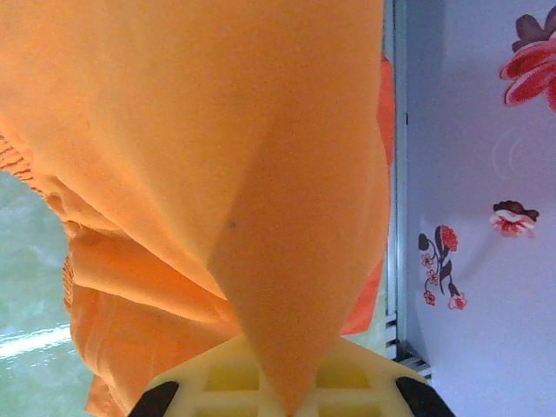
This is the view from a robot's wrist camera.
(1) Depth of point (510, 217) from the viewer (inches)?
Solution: Around 12.5 in.
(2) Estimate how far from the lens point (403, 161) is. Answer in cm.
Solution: I'd estimate 41.1 cm.
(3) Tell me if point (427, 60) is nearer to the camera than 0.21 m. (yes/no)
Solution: No.
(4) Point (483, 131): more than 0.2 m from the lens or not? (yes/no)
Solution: Yes.
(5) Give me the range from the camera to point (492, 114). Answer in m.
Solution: About 0.315 m.
